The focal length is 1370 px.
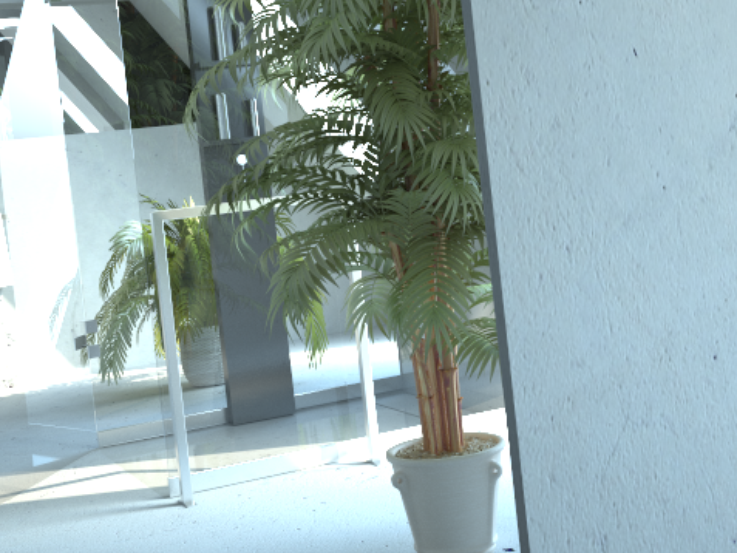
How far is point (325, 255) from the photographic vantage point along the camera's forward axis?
199 cm

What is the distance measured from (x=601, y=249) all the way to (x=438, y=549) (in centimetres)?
52

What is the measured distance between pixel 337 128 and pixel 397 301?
0.89 ft

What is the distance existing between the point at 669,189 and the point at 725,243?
14cm

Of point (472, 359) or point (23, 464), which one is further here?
point (472, 359)

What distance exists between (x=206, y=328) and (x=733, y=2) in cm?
104

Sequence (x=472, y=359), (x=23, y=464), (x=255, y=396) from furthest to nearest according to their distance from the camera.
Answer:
(x=472, y=359)
(x=255, y=396)
(x=23, y=464)

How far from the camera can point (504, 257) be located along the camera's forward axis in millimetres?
2091

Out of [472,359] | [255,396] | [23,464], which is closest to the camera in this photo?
[23,464]

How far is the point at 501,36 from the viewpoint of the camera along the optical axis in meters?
2.07

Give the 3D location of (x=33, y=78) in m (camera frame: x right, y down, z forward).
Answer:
(-0.44, -0.26, 1.83)

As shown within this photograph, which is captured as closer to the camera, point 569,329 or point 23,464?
point 23,464

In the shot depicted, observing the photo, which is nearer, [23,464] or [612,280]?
[23,464]

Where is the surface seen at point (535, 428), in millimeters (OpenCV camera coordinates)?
(258, 233, 2122)

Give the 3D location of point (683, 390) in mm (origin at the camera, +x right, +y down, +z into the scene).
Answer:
(514, 185, 2227)

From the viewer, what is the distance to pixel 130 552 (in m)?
1.90

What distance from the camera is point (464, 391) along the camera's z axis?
2.09 meters

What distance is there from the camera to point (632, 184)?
2.18 metres

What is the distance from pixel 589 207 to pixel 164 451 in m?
0.75

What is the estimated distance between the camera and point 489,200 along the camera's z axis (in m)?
2.09

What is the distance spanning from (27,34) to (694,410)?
120cm

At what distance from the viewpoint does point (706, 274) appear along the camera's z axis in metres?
2.24

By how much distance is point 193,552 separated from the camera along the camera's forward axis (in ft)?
6.36
